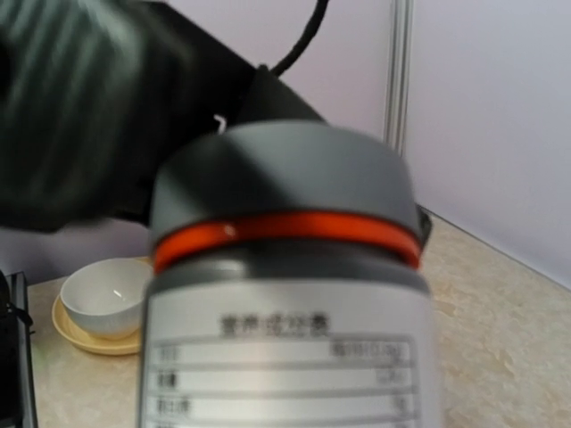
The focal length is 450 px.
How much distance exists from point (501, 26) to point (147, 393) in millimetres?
777

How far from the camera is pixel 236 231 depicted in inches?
2.45

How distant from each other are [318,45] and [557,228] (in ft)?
1.663

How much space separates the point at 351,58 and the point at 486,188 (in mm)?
346

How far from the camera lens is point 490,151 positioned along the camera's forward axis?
0.738m

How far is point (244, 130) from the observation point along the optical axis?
0.068 meters

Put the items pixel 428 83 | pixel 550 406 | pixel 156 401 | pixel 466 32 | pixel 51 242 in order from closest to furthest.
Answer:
pixel 156 401 < pixel 550 406 < pixel 51 242 < pixel 466 32 < pixel 428 83

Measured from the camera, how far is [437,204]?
2.890 ft

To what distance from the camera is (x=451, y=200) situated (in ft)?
2.773

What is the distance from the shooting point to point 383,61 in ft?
2.854

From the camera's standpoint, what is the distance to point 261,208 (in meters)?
0.061

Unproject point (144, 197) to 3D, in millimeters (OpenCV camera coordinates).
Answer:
(-46, -6, 148)

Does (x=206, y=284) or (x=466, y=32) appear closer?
(x=206, y=284)

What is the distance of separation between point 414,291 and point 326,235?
0.054ft

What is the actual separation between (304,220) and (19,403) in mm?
503

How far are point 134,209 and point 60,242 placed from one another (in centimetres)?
61.6

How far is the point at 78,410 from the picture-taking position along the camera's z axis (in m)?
0.432

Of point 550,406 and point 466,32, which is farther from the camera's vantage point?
point 466,32

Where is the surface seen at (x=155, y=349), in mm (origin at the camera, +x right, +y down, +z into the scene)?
(-17, 19, 61)

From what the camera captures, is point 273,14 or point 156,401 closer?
point 156,401

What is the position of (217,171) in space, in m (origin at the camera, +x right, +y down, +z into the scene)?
(-0.009, -0.006, 0.066)

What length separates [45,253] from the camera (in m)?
0.676

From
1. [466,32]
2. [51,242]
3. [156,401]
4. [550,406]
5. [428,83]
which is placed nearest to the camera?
[156,401]
